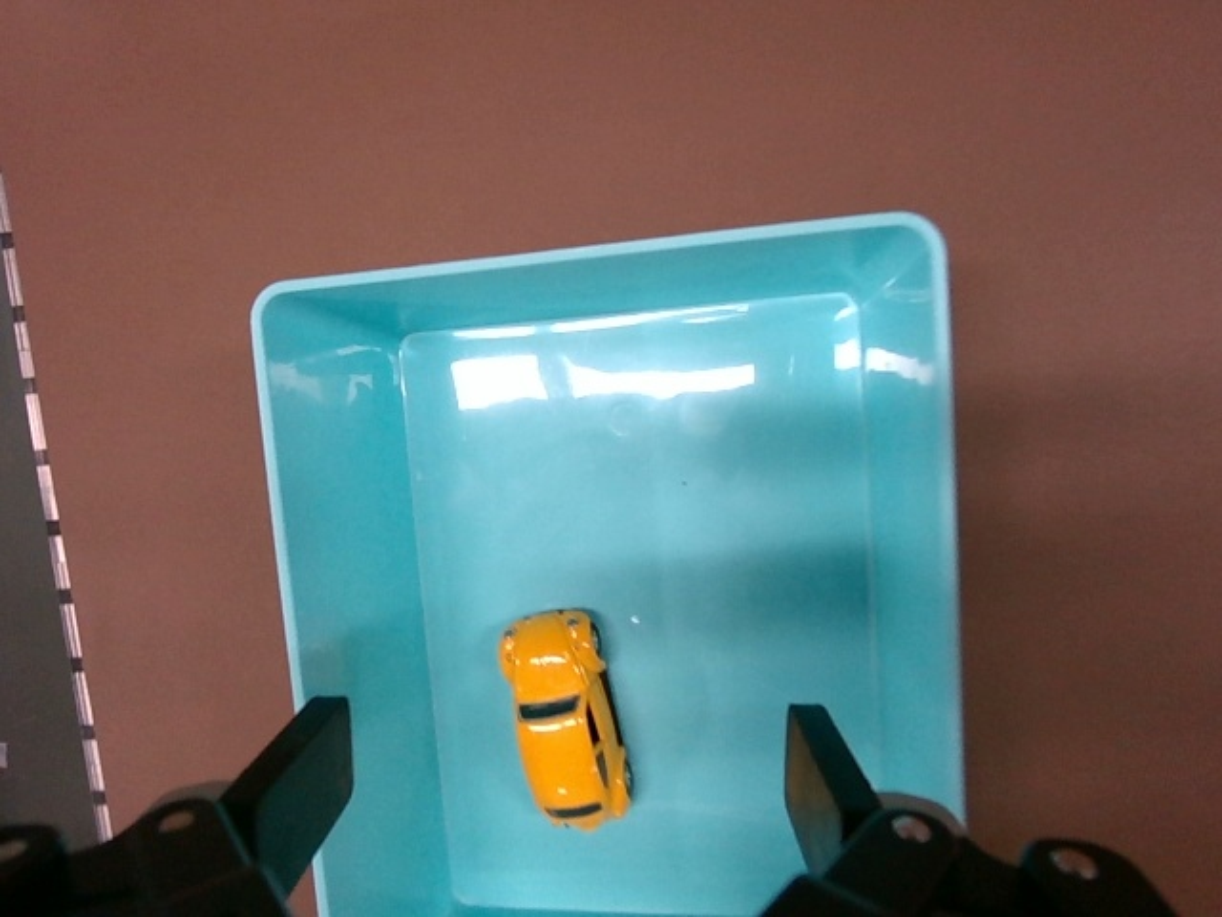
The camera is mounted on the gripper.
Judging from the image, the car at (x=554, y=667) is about 0.10 meters long.
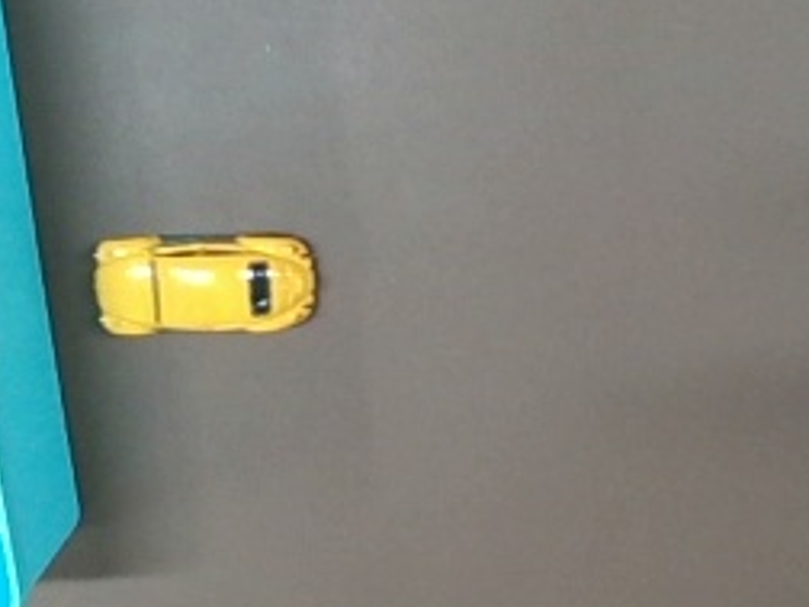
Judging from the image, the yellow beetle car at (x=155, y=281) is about 0.11 meters long.
